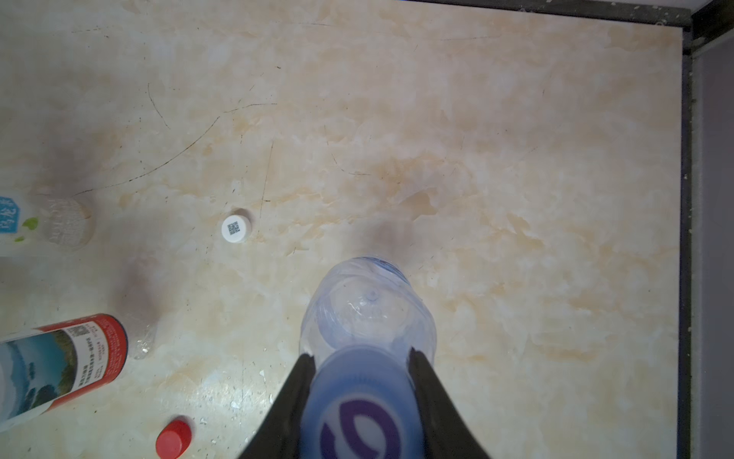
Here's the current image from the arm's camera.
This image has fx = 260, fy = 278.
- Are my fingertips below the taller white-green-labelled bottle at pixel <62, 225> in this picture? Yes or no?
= yes
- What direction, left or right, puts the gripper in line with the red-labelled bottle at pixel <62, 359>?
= left
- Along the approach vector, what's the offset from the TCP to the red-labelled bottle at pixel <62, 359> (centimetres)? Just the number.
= 7
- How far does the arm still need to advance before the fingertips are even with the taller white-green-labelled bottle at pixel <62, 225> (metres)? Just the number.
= 0.18
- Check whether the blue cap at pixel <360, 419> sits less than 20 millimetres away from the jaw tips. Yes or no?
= no
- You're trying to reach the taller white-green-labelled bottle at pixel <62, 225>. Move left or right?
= left
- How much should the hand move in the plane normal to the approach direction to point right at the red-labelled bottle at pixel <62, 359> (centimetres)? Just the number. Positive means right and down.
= -23, 9
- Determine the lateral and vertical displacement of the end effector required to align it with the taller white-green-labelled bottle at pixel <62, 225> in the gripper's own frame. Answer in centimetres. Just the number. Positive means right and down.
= -32, 4
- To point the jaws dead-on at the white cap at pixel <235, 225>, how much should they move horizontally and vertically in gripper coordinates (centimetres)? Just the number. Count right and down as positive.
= -14, 4
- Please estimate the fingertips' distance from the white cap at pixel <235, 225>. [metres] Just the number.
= 0.24
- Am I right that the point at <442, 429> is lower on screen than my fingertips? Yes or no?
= yes
